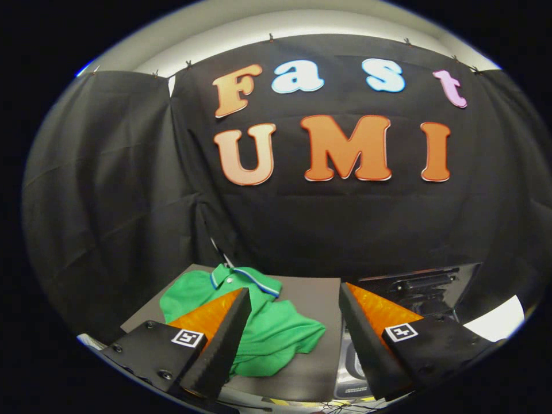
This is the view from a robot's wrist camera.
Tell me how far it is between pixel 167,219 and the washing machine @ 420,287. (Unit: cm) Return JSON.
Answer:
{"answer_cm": 107.1}
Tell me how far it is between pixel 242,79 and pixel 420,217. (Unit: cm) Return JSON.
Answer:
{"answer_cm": 122.4}
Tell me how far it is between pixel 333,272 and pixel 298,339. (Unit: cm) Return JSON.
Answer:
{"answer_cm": 83.8}
